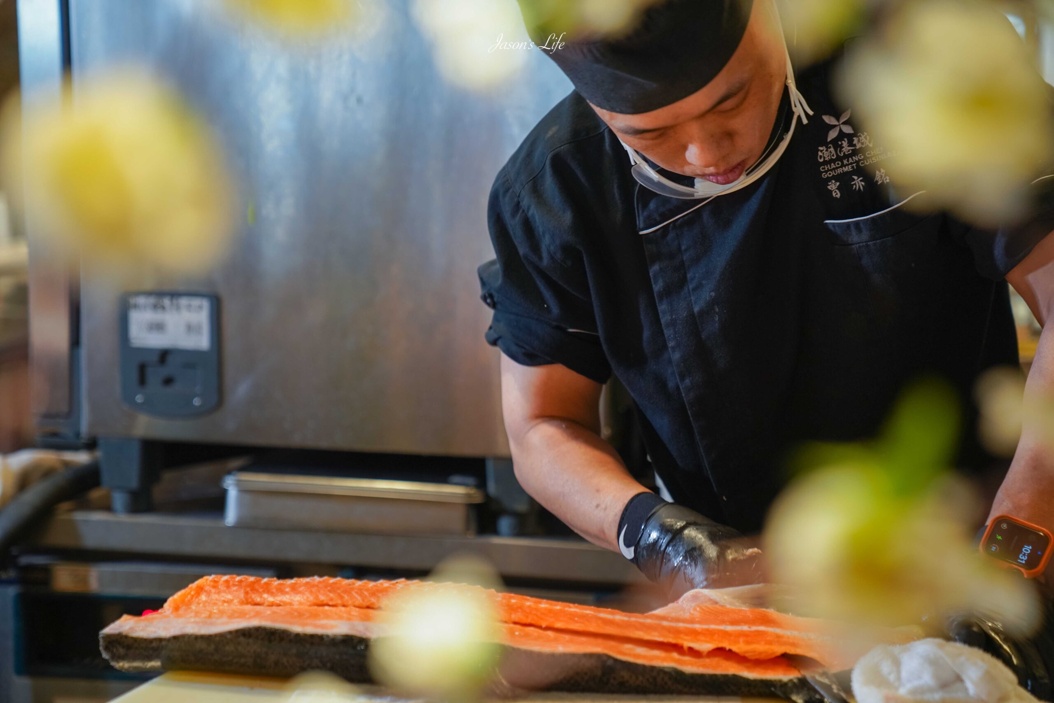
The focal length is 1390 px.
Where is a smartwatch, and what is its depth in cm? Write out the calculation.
Location: (1017, 545)
Edge pixels: (985, 530), (1049, 558)
Size in the image = √((1049 − 985)² + (558 − 530)²) = 70 px
Real size ≈ 5.7 cm
Distance from the camera = focal length × real size / size in the image = 1390 × 5.7 / 70 = 113.2 cm
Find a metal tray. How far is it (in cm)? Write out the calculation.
Location: (348, 505)
Edge pixels: (228, 498), (474, 511)
Size in the image = √((474 − 228)² + (511 − 498)²) = 246 px
Real size ≈ 28.6 cm
Distance from the camera = focal length × real size / size in the image = 1390 × 28.6 / 246 = 161.6 cm
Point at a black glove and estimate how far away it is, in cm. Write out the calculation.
Location: (684, 547)
Edge pixels: (619, 522), (761, 577)
Size in the image = √((761 − 619)² + (577 − 522)²) = 152 px
Real size ≈ 13.3 cm
Distance from the camera = focal length × real size / size in the image = 1390 × 13.3 / 152 = 121.6 cm
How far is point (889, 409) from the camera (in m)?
1.323
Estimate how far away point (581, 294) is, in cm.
137.1
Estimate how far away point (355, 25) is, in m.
1.599
